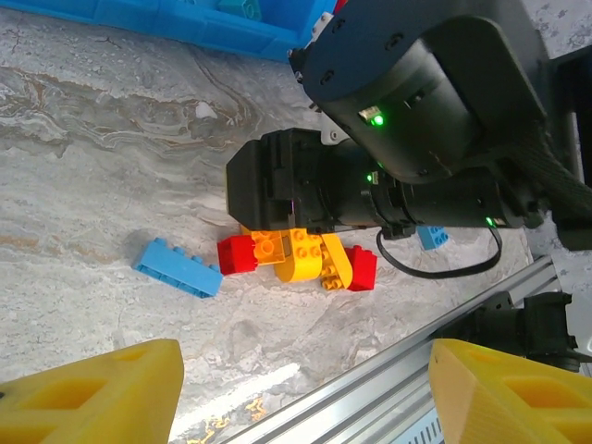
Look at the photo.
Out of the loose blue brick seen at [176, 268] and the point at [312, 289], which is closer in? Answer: loose blue brick seen at [176, 268]
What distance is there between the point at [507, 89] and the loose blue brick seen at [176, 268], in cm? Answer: 24.0
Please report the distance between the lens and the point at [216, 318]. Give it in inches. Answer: 12.4
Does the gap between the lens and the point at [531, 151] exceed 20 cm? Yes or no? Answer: no
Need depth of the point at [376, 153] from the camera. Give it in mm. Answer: 145
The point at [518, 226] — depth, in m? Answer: 0.166
